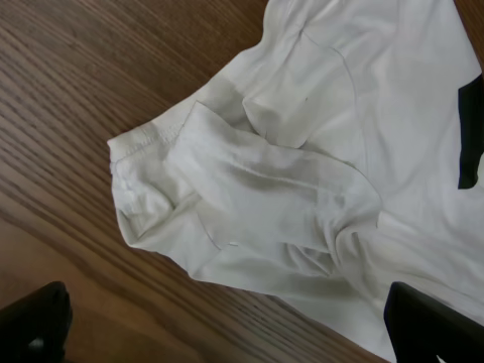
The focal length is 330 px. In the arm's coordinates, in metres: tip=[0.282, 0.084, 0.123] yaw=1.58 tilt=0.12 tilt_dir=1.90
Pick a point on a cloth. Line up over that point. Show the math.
Cloth: pixel (309, 183)
Spot straight below the gripper: (206, 150)
Error right in the picture ≈ 0.074 m
Error up in the picture ≈ -0.028 m
Picture right, in the arm's axes = (cos(yaw), sin(yaw)) = (cos(1.58), sin(1.58)) = (-0.009, 1.000)
Picture up, in the arm's axes = (-sin(yaw), cos(yaw)) = (-1.000, -0.009)
Move = error right × picture right + error up × picture up = 0.074 × (-0.009, 1.000) + (-0.028) × (-1.000, -0.009) = (0.027, 0.074) m
Target = tip + move = (0.282, 0.084) + (0.027, 0.074) = (0.309, 0.158) m
Length of the move = √(0.027² + 0.074²) = 0.079 m
Lined up already (within 0.02 m)? 0.079 ≥ 0.02, so no
